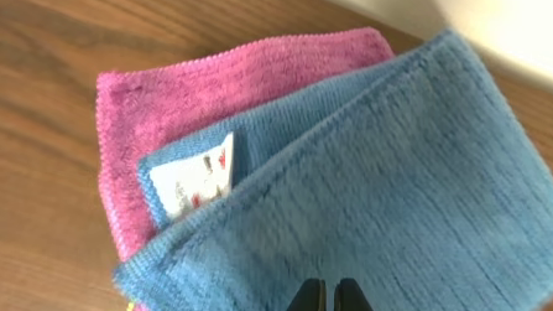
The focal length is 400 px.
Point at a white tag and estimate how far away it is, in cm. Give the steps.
Location: (191, 180)
Edges: (158, 196), (231, 163)
Size in pixels = √((231 - 158)² + (196 - 163)²) = 80 px
Physical size ≈ 2.9 cm
Distance from the camera = focal length × physical size / size in pixels = 400 × 2.9 / 80 = 14.5 cm
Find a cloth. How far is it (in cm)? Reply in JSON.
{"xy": [396, 193], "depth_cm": 14.4}
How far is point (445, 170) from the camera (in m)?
0.150
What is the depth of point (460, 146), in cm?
15.3
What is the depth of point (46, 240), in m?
0.226
